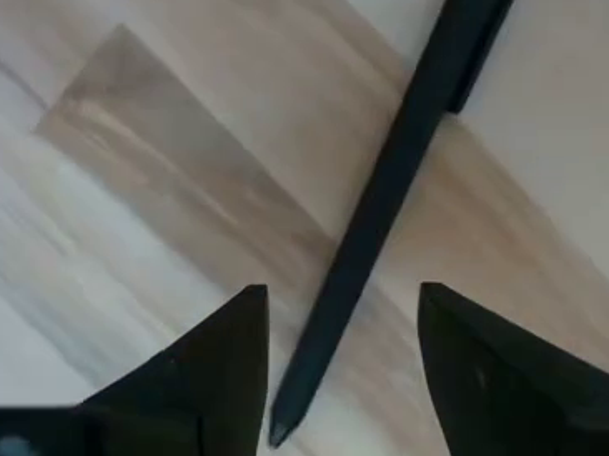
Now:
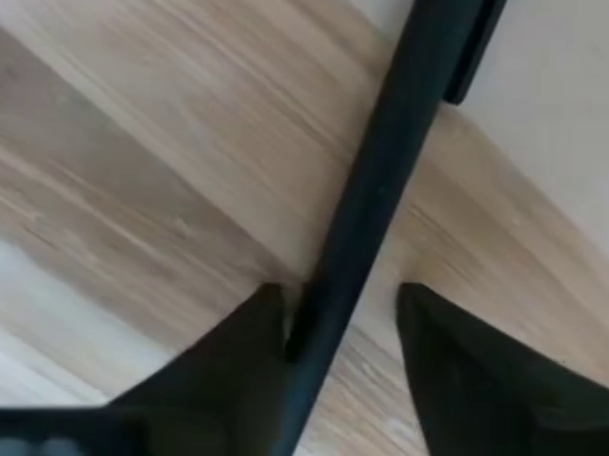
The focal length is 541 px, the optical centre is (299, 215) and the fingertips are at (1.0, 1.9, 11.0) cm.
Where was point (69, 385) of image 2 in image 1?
[146, 321]
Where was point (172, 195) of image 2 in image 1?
[248, 173]
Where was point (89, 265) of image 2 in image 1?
[177, 222]
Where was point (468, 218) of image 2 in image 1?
[466, 204]
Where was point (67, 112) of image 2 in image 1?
[180, 107]
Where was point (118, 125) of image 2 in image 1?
[216, 119]
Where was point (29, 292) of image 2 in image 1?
[129, 241]
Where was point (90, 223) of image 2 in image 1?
[184, 190]
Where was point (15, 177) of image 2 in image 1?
[134, 150]
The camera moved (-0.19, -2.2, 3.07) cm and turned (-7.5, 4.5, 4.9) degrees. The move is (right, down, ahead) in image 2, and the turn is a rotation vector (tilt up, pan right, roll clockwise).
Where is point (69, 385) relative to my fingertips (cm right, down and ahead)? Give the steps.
Same point in image 1: (146, 321)
Lens distortion: small
Corrected for the turn = (146, 321) rotated by (7.5, -4.5, -4.9) degrees = (109, 265)
Shift in y = 265 - 385 = -120 px
Pixels from centre = 265 - 215 = 50 px
Depth = (focal length * move down - pixels from centre * move ahead) / shift = (541 * (-2.2) - 50 * 3.07) / (-120) = (-1190.2 - 153.5) / (-120) = -1343.7 / (-120) = 11.2 cm
Right of the camera = (x - centre x) * depth / focal length = (69 - 299) * 11.2 / 541 = -4.8 cm
Down from the camera = (y - centre y) * depth / focal length = (385 - 215) * 11.2 / 541 = 3.5 cm
From the fingertips = (right, down, depth) - fingertips = (-4.8, 3.5, 11.2) - (1.0, 1.9, 11.0) = (-5.8, 1.6, 0.2) cm
Would the fingertips close on that exact spot? no
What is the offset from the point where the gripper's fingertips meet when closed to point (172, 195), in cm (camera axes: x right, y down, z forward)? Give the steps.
Same point in image 1: (248, 173)
Lens distortion: small
Corrected for the turn = (248, 173) rotated by (7.5, -4.5, -4.9) degrees = (197, 106)
Shift in y = 106 - 195 = -89 px
Pixels from centre = 106 - 215 = -109 px
Depth = (focal length * move down - pixels from centre * move ahead) / shift = (541 * (-2.2) - (-109) * 3.07) / (-89) = (-1190.2 - (-334.63)) / (-89) = -855.57 / (-89) = 9.6 cm
Right of the camera = (x - centre x) * depth / focal length = (172 - 299) * 9.6 / 541 = -2.3 cm
Down from the camera = (y - centre y) * depth / focal length = (195 - 215) * 9.6 / 541 = -0.4 cm
From the fingertips = (right, down, depth) - fingertips = (-2.3, -0.4, 9.6) - (1.0, 1.9, 11.0) = (-3.3, -2.3, -1.4) cm
Would the fingertips close on that exact spot? no
